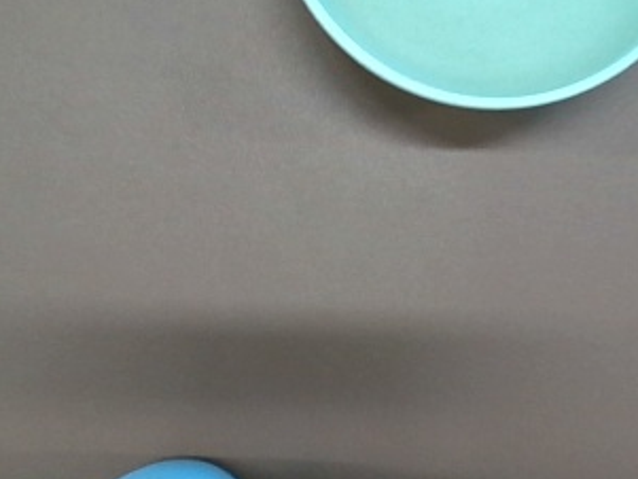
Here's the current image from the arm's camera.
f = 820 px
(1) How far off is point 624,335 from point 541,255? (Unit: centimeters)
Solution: 4.4 centimeters
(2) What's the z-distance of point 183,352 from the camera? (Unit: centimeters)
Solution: 30.1 centimeters
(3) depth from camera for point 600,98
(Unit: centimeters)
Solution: 29.9 centimeters
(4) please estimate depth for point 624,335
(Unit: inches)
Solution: 11.9 inches
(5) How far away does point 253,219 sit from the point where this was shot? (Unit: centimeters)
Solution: 30.0 centimeters
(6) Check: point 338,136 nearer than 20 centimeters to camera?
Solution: No
